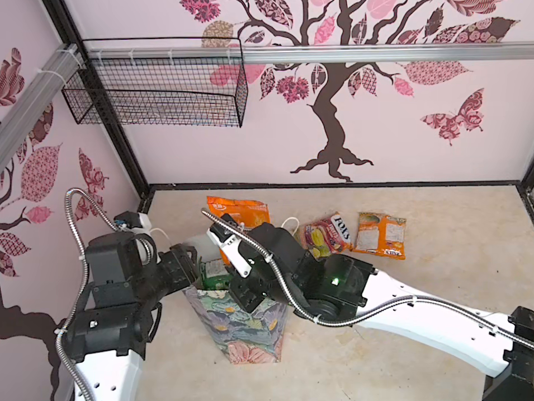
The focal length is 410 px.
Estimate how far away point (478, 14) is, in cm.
90.0
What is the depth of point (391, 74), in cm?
102.1
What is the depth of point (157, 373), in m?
0.89
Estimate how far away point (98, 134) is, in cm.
102.8
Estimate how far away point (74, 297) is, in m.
0.52
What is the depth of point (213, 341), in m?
0.87
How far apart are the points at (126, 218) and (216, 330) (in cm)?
29.4
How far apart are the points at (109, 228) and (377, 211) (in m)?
0.75
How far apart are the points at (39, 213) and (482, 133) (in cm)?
111.8
